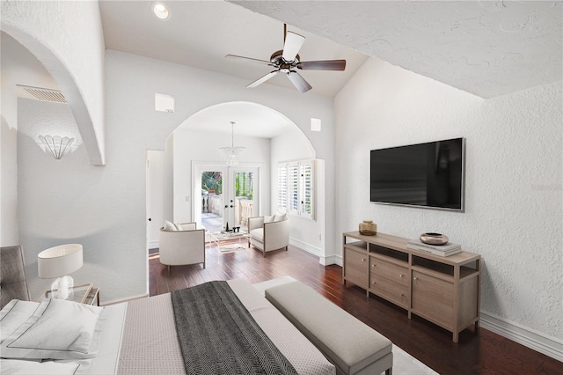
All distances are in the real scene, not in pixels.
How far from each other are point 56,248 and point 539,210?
4519 millimetres

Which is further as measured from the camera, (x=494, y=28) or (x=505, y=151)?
(x=505, y=151)

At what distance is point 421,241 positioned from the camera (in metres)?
2.58

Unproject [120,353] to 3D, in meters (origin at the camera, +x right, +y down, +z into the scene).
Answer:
(-0.93, 0.95, 1.39)

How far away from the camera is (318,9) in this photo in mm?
1120

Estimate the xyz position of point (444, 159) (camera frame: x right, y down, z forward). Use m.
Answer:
(1.86, -0.32, 2.75)

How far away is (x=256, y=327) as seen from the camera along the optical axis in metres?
1.61

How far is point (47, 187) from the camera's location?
2605 millimetres

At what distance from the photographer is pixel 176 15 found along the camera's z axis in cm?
257

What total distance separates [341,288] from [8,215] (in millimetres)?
3789

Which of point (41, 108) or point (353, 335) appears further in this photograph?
point (41, 108)

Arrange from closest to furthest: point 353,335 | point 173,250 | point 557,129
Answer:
point 353,335 < point 557,129 < point 173,250

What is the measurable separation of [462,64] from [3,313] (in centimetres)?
336

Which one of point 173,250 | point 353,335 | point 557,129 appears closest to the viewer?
point 353,335

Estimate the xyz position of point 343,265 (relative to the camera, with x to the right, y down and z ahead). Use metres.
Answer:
(0.89, 1.12, 3.48)

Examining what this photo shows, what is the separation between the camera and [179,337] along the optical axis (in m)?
1.50

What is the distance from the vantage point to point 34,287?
2.58 meters

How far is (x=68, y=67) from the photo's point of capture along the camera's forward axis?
139 cm

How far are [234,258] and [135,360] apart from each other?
345 centimetres

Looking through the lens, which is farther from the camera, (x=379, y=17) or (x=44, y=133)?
(x=44, y=133)

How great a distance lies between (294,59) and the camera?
2375 mm

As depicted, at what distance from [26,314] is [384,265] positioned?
314 centimetres

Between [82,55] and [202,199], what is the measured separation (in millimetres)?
4800
